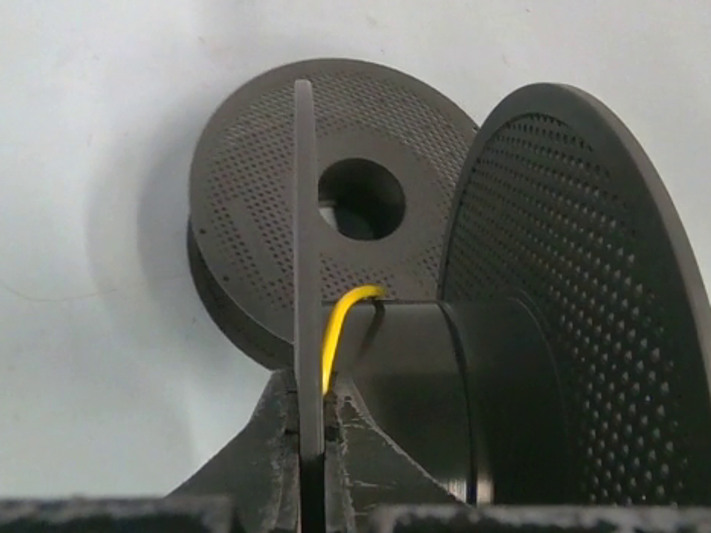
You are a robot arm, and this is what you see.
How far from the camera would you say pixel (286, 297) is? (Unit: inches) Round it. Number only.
14
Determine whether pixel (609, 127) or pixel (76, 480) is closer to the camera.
pixel (609, 127)
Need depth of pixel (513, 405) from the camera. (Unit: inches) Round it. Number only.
6
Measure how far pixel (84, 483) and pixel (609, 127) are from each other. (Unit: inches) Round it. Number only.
13
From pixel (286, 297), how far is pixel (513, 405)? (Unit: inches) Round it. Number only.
8
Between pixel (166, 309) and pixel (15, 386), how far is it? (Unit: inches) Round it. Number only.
4
